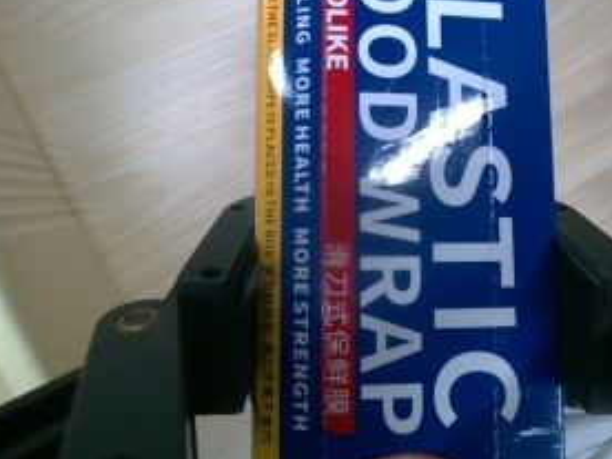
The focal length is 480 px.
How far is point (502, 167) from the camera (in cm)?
8.8
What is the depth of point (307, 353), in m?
0.082
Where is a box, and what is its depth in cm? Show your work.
Location: (406, 229)
Edges: (258, 199), (553, 199)
Span in pixels = 553 - 258 = 295 px
True span ≈ 5.4 cm
Depth = focal length * true span / span in pixels = 480 * 5.4 / 295 = 8.8 cm
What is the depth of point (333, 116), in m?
0.087
